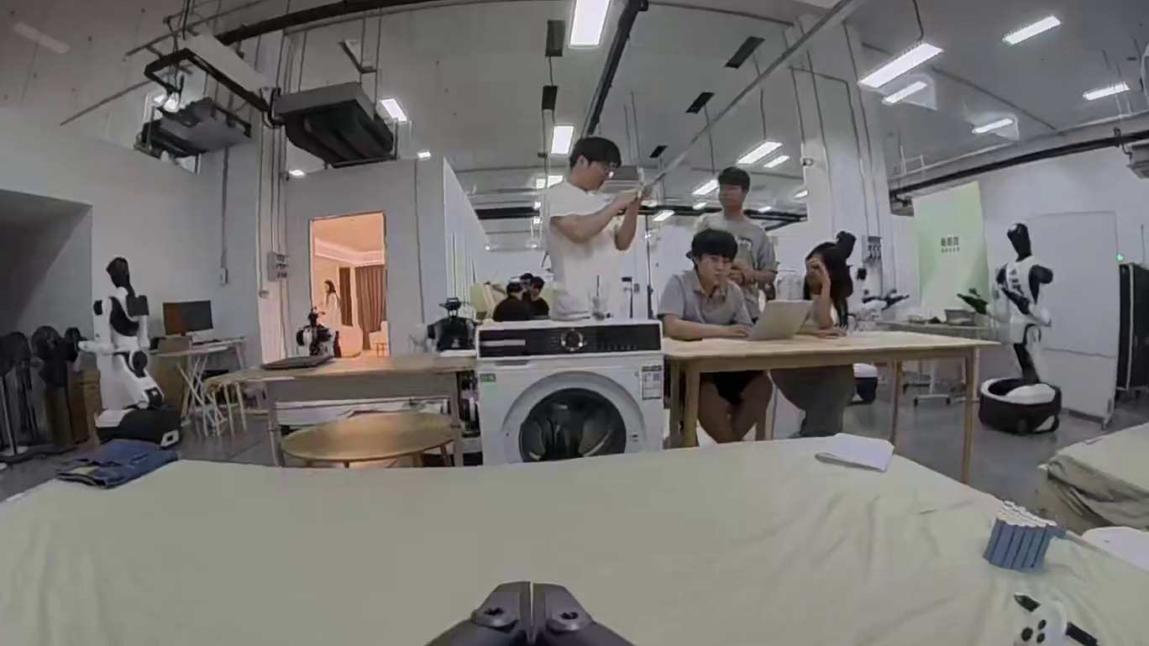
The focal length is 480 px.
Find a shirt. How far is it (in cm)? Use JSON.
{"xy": [584, 267], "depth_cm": 206.5}
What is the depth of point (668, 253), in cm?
842.7
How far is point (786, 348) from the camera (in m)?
1.54
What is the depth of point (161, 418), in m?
2.94
